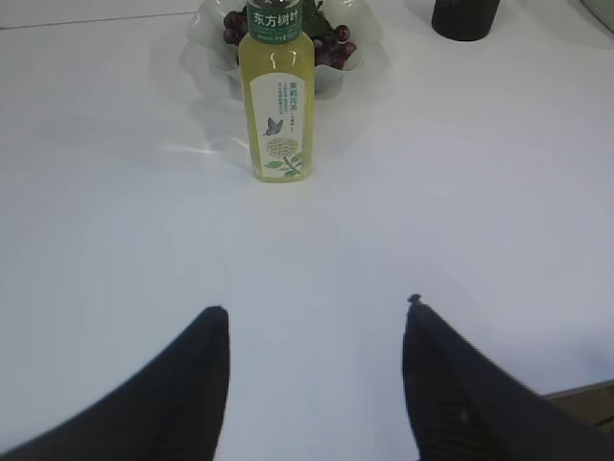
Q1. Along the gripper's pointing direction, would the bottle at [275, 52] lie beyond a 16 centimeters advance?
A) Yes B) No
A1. A)

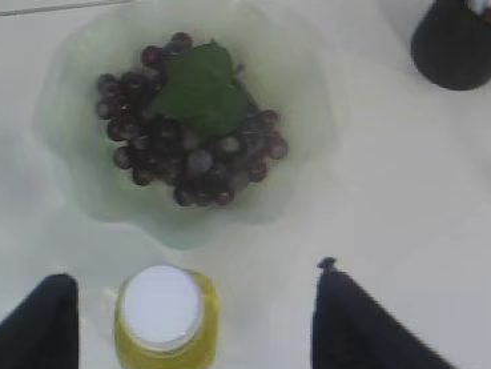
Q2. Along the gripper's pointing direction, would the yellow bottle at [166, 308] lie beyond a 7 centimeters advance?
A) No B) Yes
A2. B)

